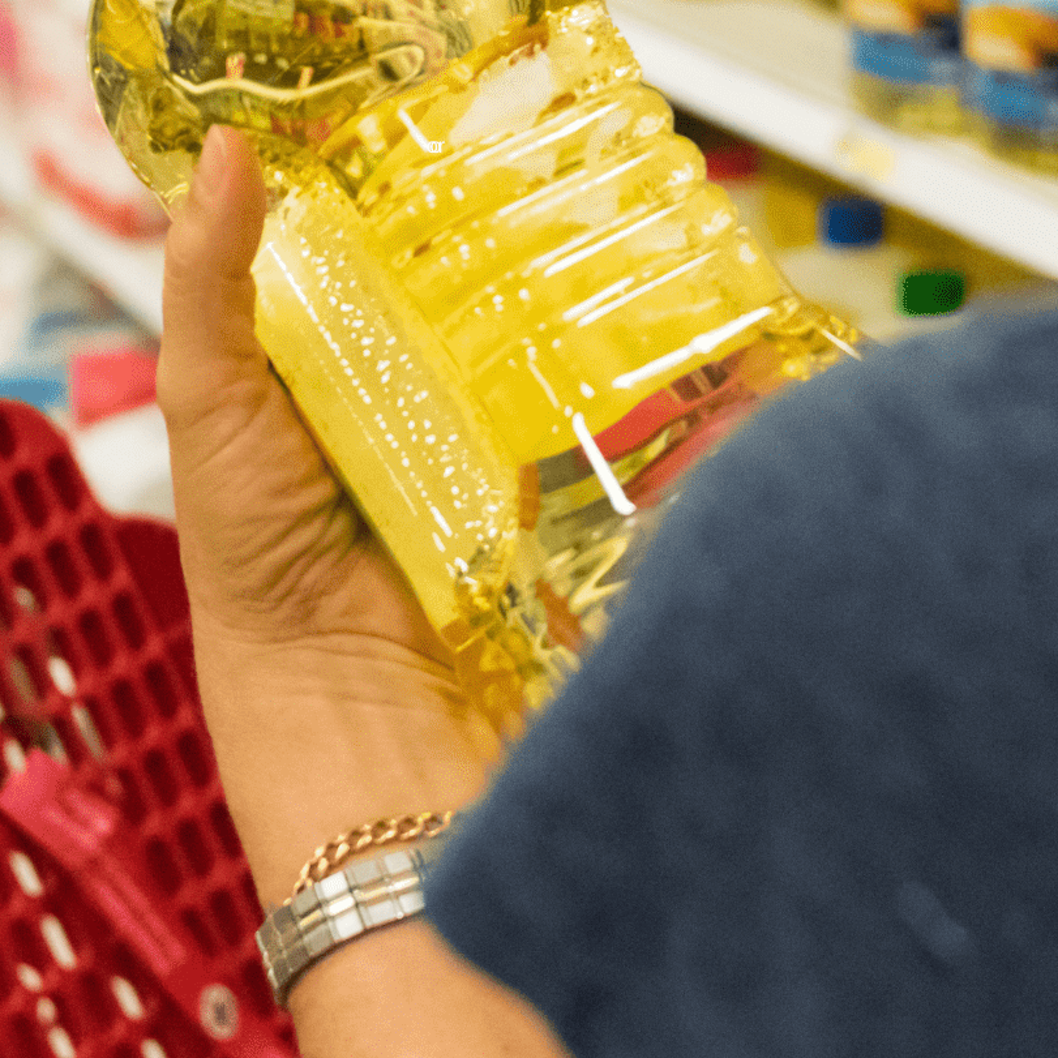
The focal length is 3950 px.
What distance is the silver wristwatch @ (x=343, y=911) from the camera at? The depth of the silver wristwatch @ (x=343, y=911) is 30.9 inches.
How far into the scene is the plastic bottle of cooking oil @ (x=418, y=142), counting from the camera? The range from the camera to the plastic bottle of cooking oil @ (x=418, y=142) is 35.0 inches.
